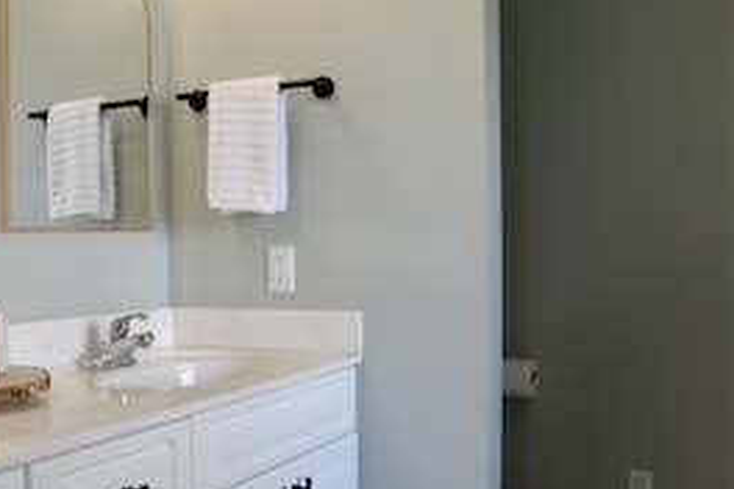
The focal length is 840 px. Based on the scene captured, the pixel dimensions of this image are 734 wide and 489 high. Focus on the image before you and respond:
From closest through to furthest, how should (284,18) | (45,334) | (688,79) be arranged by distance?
(45,334)
(284,18)
(688,79)

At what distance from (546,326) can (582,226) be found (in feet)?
1.19

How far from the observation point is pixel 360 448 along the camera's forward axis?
212cm

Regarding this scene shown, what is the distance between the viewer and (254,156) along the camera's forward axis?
2.10 meters

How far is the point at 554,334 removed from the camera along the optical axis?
2989 mm

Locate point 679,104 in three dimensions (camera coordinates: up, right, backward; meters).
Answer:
(0.45, 0.99, -2.86)

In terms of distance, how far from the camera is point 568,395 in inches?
117

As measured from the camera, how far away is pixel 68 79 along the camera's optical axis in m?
1.95

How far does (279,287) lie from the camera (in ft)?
7.19

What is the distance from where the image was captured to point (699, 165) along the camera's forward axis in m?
2.84

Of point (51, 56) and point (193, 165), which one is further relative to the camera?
point (193, 165)

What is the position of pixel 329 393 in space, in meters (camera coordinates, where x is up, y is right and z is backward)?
(-0.35, -0.09, -1.97)

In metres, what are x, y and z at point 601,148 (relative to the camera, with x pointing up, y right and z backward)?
(0.32, 0.77, -2.95)

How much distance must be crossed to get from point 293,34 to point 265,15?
10cm

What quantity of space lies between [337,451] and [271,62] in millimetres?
1006

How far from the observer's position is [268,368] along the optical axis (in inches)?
74.7

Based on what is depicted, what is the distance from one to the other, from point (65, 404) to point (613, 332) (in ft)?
6.62

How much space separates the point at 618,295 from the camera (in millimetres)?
2919

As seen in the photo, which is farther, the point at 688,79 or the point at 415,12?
the point at 688,79

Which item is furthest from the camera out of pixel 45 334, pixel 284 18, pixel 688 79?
pixel 688 79

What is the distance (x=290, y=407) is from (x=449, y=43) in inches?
36.3

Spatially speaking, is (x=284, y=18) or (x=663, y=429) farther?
(x=663, y=429)

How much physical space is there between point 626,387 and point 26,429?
2194 millimetres
